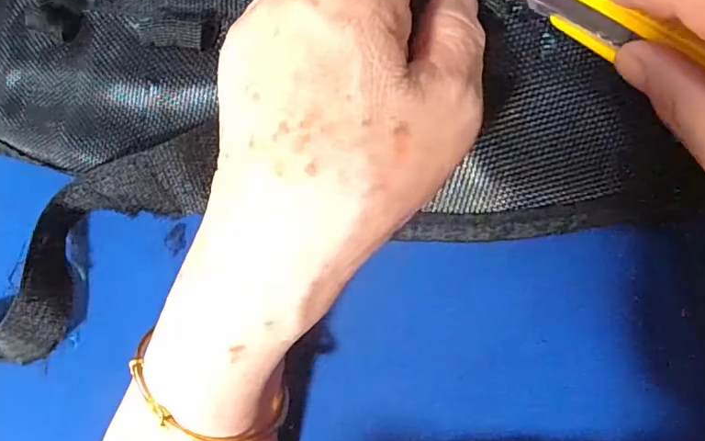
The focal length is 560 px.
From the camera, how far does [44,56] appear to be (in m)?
0.248

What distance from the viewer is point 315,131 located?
0.148 meters

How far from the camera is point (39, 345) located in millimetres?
264

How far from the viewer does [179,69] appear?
0.777 ft

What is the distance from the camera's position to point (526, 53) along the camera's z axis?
8.16 inches

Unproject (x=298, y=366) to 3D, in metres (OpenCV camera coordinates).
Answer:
(-0.026, 0.068, 0.256)

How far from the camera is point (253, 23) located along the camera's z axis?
0.545ft

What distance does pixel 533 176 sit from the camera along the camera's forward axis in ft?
0.701

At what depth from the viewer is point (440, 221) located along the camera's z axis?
0.742ft

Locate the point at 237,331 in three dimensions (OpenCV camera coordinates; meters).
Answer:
(-0.035, 0.032, 0.163)

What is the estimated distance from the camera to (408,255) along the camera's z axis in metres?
0.235
